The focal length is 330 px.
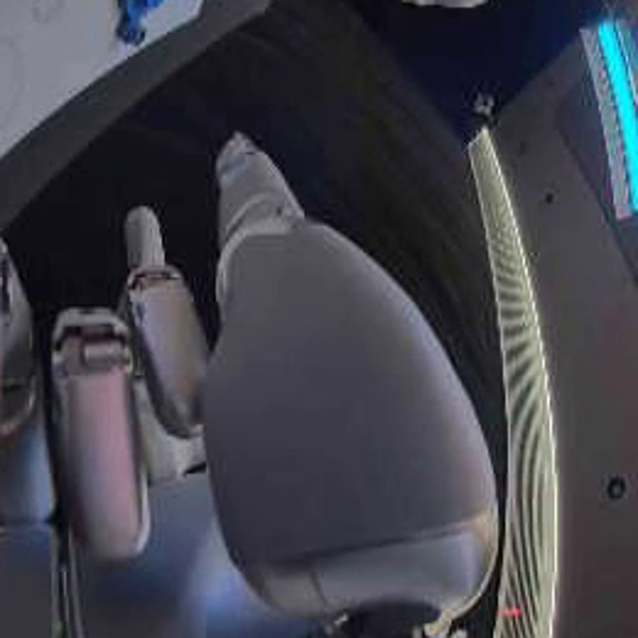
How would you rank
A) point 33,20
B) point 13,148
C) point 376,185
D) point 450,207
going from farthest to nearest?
point 450,207, point 376,185, point 13,148, point 33,20

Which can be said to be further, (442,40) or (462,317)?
(442,40)

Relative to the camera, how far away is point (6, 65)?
109mm

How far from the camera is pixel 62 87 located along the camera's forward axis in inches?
6.97

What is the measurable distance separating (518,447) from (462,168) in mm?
1442

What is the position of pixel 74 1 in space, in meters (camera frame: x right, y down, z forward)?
(-0.152, -0.170, 0.134)

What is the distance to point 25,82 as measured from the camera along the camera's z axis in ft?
0.442

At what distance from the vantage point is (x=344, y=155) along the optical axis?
3.799 feet

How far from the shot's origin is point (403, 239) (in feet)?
4.056

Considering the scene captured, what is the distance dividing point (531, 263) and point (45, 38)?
1977mm

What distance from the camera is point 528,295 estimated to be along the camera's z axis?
61.18 inches

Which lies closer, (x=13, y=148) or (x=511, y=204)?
(x=13, y=148)

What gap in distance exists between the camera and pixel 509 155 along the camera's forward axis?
200.8 cm

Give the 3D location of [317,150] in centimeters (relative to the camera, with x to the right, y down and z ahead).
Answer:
(0.8, -45.0, 106.3)

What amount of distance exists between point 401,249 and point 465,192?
1.018 meters

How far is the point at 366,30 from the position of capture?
188.6cm

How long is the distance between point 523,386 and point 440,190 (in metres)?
0.865

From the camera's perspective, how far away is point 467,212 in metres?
1.832

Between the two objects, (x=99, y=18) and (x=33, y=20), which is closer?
(x=33, y=20)

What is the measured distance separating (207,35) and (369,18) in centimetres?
207.1

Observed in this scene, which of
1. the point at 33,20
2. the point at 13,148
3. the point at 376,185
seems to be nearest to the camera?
the point at 33,20

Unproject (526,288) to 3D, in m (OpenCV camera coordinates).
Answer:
(1.087, -0.100, 1.583)

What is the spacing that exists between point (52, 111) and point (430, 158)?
6.024 feet
